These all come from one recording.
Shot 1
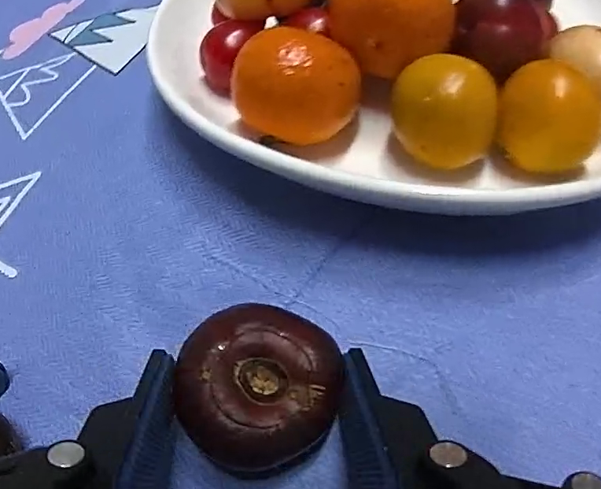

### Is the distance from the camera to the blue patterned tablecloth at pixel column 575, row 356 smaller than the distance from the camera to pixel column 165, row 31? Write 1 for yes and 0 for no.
1

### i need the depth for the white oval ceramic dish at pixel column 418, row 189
12.5 centimeters

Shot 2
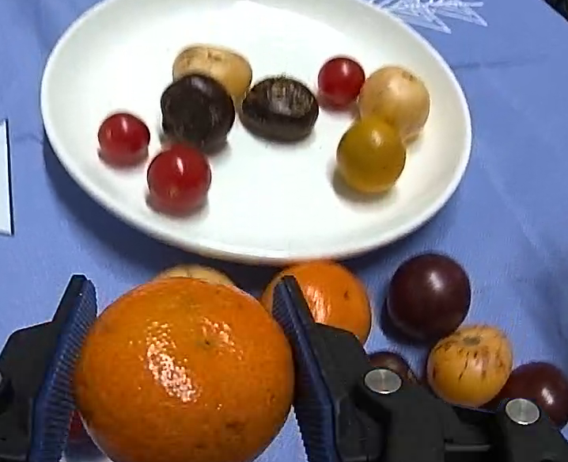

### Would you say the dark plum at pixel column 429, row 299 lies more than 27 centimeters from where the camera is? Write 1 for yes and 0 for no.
0

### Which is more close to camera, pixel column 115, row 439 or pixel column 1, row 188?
pixel column 115, row 439

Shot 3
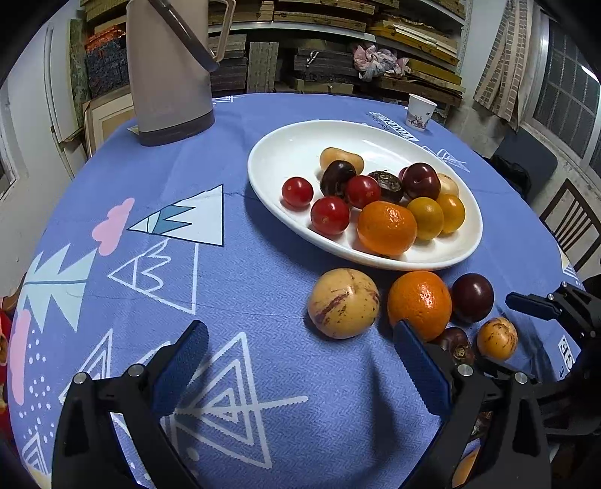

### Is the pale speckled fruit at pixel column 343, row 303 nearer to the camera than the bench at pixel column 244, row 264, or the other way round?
the pale speckled fruit

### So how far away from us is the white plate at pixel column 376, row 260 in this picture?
14.1 centimeters

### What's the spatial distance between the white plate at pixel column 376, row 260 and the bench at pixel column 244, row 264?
9.7 centimeters

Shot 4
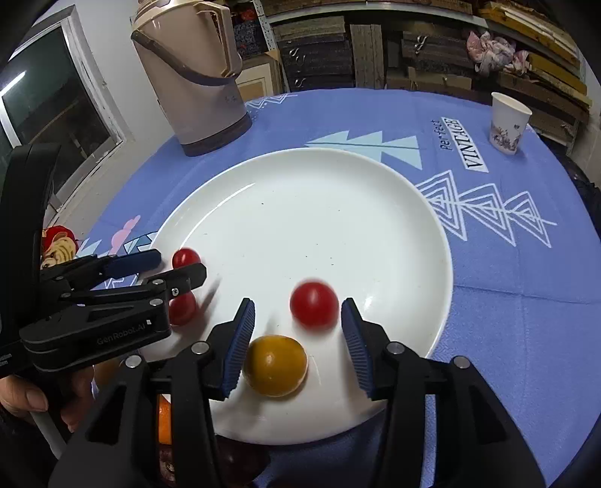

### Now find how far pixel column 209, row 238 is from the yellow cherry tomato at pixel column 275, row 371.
15.9 centimeters

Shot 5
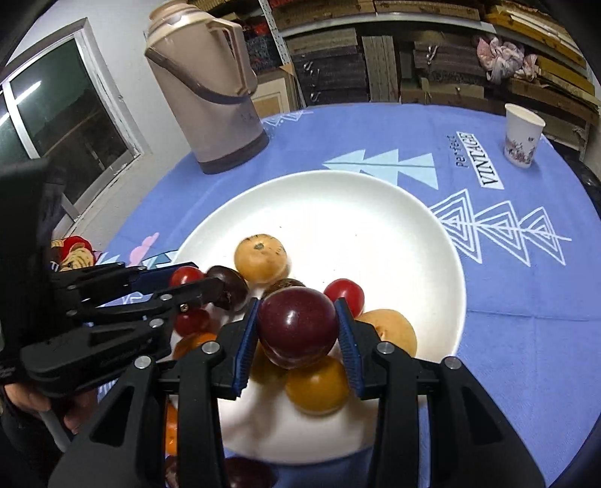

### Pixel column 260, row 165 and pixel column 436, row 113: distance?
38.2 centimeters

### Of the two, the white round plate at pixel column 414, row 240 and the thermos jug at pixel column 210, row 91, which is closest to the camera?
the white round plate

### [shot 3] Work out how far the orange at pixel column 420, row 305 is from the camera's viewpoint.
12.0 centimeters

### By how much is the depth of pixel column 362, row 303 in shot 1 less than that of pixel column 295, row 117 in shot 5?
33.2 centimeters

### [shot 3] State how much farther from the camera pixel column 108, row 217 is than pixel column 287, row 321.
4.7 centimeters

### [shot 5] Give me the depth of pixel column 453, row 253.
13.4 centimeters

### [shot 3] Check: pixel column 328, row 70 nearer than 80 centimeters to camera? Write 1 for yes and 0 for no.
0

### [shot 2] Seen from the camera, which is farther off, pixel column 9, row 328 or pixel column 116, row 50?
pixel column 116, row 50

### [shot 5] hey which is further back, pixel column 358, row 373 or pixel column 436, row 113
pixel column 436, row 113

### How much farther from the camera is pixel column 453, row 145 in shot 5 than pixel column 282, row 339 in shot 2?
17.6 centimeters

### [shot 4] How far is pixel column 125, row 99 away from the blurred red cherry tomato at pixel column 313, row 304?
151.3 centimeters

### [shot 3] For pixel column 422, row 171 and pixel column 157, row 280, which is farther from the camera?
pixel column 422, row 171

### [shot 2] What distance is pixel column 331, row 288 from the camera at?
19.2 centimeters

